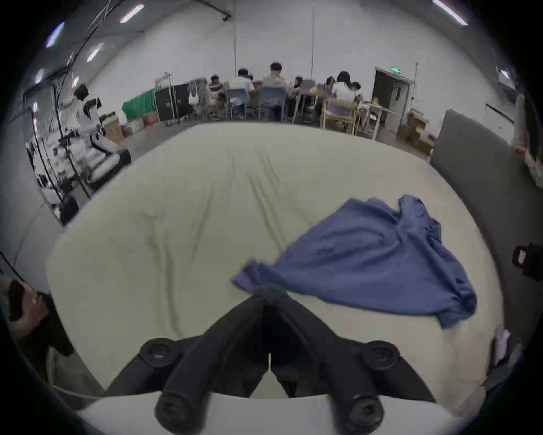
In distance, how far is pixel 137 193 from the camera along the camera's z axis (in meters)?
0.41

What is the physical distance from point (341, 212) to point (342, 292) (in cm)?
19.4

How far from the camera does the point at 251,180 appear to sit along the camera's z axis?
17.55 inches

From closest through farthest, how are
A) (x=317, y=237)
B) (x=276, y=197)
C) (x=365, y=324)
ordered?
(x=365, y=324) < (x=317, y=237) < (x=276, y=197)

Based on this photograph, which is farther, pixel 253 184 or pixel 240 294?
pixel 253 184

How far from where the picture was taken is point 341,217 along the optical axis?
1.127 feet

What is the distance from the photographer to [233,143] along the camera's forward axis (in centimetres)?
65.7

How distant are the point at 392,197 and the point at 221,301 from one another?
546mm

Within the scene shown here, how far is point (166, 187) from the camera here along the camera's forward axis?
1.406ft

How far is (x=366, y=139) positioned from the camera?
0.84 m

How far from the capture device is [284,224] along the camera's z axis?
336mm

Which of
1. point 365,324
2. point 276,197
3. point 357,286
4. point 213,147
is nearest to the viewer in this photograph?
point 365,324

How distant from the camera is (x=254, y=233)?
0.32 m

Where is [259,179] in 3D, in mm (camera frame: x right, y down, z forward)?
(-35, -113, 452)

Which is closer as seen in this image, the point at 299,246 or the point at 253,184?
the point at 299,246

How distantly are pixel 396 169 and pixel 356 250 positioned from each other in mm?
584

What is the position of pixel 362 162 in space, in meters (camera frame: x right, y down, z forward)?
(0.375, -0.233, 0.577)

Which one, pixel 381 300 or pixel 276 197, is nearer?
pixel 381 300

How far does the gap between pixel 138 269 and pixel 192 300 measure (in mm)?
145

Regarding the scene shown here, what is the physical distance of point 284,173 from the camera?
47.8 centimetres

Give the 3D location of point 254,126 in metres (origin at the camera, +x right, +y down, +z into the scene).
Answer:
(-0.105, -0.561, 0.878)

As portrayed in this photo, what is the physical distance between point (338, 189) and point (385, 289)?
0.29 m

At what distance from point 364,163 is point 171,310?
2.501 feet
